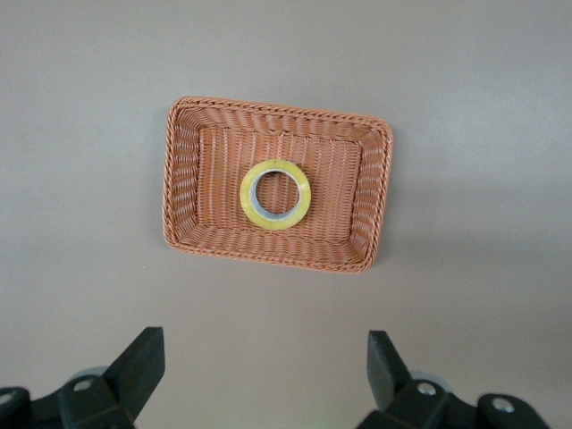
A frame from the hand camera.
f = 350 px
Q: Does point (343, 329) appear closer to the camera than the tape @ (305, 194) in this picture? Answer yes or no.
A: no
Q: Compute the depth of point (479, 106) in camera coordinates.
A: From the viewpoint of this photo, point (479, 106) is 0.562 m away.
Q: quick q: point (142, 24) under 1.3 m from the cam? Answer yes or no.
A: yes
Q: What distance separates point (129, 87) from the camera?
A: The depth of point (129, 87) is 0.576 m.
Q: I need to know if point (373, 249) is closer than 0.3 m to the camera. Answer yes or no.
A: no
Q: What depth would a depth sensor at the camera report for point (286, 288)?
A: The distance between the camera and point (286, 288) comes out to 0.624 m.
